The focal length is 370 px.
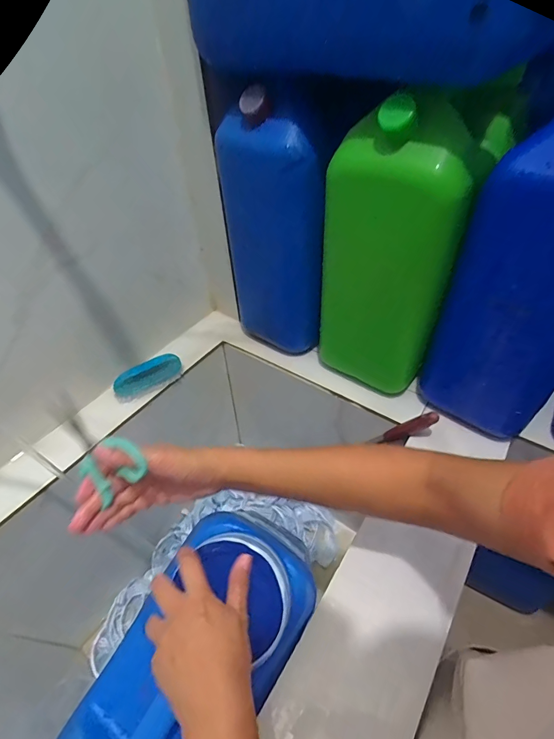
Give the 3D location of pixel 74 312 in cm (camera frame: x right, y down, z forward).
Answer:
(-31.2, -8.8, 57.4)

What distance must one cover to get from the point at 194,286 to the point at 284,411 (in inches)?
13.44

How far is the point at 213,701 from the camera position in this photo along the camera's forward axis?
280 mm

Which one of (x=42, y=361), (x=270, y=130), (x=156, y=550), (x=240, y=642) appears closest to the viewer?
(x=240, y=642)

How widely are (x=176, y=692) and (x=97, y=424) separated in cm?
44.4

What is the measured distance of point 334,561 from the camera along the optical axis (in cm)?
85.1

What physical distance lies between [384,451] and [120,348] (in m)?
0.50

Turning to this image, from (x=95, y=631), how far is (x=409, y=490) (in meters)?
0.78

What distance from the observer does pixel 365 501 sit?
1.175ft

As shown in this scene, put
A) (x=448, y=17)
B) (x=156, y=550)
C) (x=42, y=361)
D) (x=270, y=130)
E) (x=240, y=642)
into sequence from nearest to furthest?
(x=448, y=17) → (x=240, y=642) → (x=270, y=130) → (x=42, y=361) → (x=156, y=550)

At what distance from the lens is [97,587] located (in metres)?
0.78

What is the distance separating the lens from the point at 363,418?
0.64m

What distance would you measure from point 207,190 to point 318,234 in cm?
23.4

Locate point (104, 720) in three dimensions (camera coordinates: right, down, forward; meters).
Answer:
(-0.179, 0.365, 0.388)

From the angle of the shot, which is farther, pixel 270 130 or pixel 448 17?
pixel 270 130

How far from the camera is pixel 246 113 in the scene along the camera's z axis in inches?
18.48

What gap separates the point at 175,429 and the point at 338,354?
0.47 meters

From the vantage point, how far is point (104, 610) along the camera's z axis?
30.76 inches

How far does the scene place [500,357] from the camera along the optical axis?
49.1 centimetres

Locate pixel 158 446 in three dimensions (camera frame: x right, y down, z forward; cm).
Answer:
(-11.1, 7.2, 35.1)

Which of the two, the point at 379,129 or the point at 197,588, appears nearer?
the point at 197,588

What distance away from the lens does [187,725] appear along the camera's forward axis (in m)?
0.28

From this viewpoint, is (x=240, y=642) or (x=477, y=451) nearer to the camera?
(x=240, y=642)
